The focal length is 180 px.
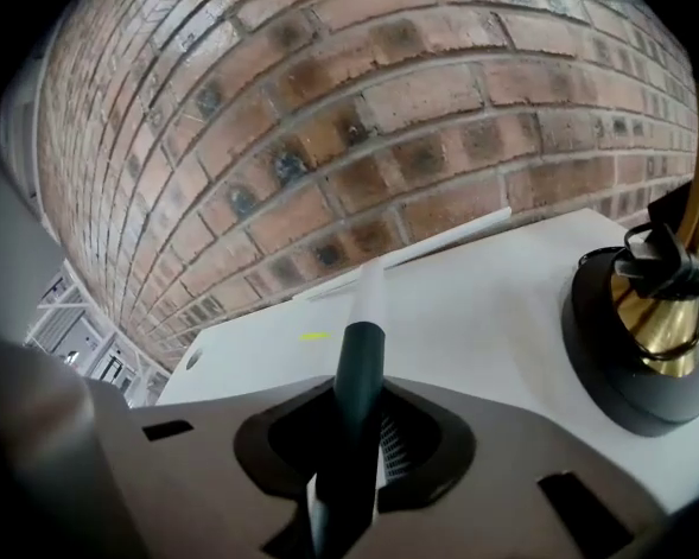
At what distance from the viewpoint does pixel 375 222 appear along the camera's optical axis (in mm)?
189

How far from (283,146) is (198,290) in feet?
1.10

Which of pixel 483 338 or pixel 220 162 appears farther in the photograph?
pixel 220 162

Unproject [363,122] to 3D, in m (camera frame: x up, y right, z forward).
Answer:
(0.140, 0.011, 0.130)

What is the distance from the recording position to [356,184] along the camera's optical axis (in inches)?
6.55

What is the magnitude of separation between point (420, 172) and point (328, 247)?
5.19 inches

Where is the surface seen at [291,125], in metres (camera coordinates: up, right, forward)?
(0.146, -0.057, 0.136)

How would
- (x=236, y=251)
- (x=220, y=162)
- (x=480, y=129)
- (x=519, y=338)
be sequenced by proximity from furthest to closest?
1. (x=236, y=251)
2. (x=220, y=162)
3. (x=480, y=129)
4. (x=519, y=338)

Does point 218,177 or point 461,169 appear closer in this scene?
point 461,169

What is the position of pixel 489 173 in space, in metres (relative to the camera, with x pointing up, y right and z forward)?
(0.107, 0.138, 0.134)

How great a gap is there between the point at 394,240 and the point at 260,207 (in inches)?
6.40

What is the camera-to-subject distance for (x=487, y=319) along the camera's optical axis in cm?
11.0

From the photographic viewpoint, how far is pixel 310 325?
0.663 ft

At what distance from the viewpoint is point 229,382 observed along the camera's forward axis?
0.19m

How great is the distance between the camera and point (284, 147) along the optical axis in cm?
15.1

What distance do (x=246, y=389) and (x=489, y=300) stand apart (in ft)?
0.86

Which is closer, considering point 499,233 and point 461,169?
point 461,169

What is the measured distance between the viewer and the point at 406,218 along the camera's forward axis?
181mm

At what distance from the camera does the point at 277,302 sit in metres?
0.29

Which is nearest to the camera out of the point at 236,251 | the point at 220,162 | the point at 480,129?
the point at 480,129

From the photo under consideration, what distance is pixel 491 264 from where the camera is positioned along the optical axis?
0.464 feet

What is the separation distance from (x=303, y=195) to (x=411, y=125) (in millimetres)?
126
